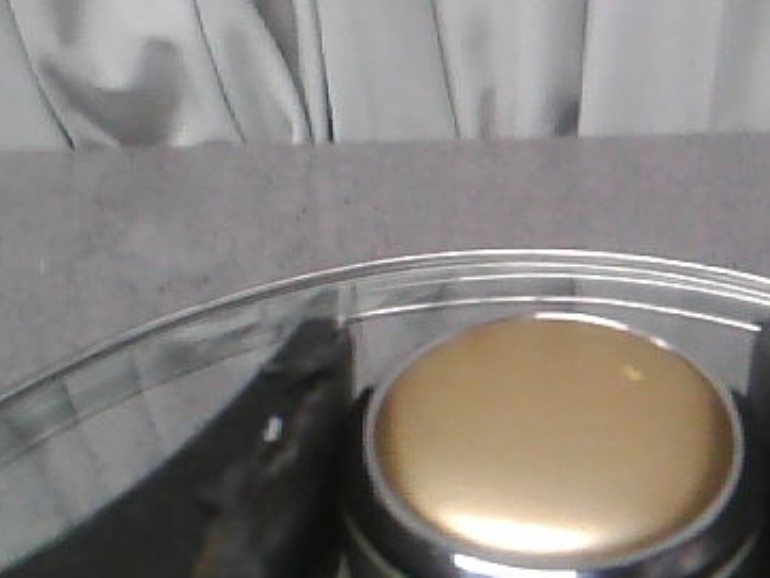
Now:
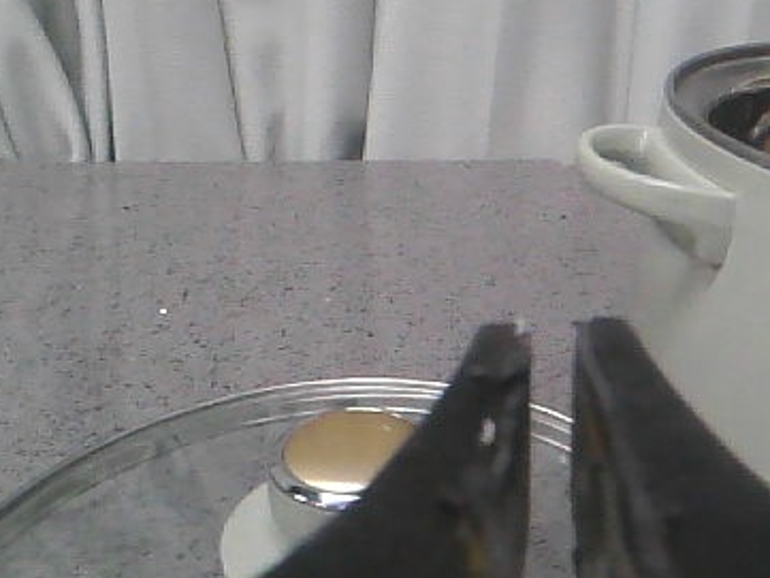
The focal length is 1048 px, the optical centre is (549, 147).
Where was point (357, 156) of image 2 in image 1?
[572, 130]
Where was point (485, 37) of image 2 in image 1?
[707, 5]
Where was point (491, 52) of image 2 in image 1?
[713, 20]
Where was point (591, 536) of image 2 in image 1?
on the gripper
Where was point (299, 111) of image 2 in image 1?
[511, 87]
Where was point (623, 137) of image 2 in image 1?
out of view
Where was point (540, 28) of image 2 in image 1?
out of view
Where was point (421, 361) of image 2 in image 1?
hidden
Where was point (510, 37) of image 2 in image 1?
[735, 2]
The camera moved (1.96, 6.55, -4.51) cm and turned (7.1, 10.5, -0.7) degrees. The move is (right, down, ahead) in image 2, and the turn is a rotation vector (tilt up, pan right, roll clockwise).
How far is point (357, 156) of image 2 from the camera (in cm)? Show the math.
Same point in image 1: (572, 130)
Lens distortion: small
With the camera's turn undone = (572, 130) rotated by (-7.1, -10.5, 0.7) degrees = (377, 260)
Parallax in y = 260 - 156 = 104 px
Pixels from centre = 260 - 147 = 113 px
Depth = (focal length · move down - pixels from centre · move ahead) / parallax = (1048 · 6.55 - 113 · (-4.51)) / 104 = (6864.4 - (-509.63)) / 104 = 7374.03 / 104 = 70.9 cm
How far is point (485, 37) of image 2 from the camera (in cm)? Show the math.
Same point in image 1: (707, 5)
Lens distortion: small
With the camera's turn undone = (707, 5) rotated by (-7.1, -10.5, 0.7) degrees = (514, 138)
Parallax in y = 138 - 37 = 101 px
Pixels from centre = 138 - 147 = -9 px
Depth = (focal length · move down - pixels from centre · move ahead) / parallax = (1048 · 6.55 - (-9) · (-4.51)) / 101 = (6864.4 - 40.59) / 101 = 6823.81 / 101 = 67.6 cm
